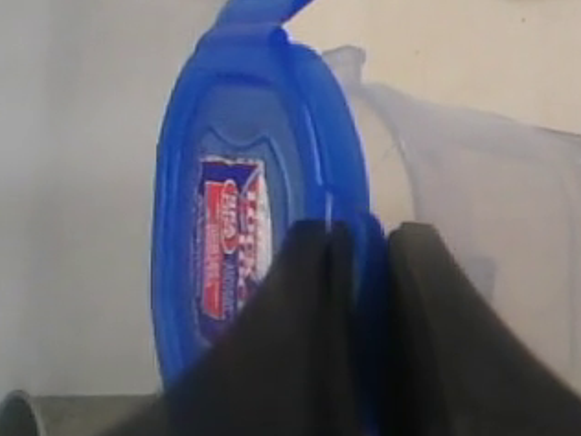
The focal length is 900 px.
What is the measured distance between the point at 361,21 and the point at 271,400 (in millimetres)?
395

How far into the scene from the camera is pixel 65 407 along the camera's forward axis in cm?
38.5

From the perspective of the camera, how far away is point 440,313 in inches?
3.76

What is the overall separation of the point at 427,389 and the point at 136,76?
471 mm

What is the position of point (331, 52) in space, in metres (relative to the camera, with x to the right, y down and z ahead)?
(0.019, -0.079, 0.431)

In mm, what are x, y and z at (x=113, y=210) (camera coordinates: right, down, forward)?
(-100, -5, 530)

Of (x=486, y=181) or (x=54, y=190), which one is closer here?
(x=486, y=181)

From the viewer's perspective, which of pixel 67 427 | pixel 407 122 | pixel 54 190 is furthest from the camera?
pixel 54 190

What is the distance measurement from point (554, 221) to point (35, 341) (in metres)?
0.396

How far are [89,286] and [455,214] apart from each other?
1.313 feet

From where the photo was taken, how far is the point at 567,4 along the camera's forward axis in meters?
0.333

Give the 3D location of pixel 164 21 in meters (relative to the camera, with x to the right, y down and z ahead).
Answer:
(-0.075, -0.117, 0.538)

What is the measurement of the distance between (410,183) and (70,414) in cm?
26.7

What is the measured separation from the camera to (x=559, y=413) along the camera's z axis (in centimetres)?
7.6

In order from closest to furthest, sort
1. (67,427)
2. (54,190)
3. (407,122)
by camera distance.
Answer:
(407,122)
(67,427)
(54,190)

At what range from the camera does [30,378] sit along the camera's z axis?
1.688 feet

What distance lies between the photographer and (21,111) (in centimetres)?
50.2

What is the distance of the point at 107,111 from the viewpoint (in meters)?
0.525

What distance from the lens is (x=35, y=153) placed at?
19.96 inches

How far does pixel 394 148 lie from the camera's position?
15.2cm

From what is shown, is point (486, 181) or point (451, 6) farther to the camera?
point (451, 6)

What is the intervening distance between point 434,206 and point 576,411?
0.077 meters
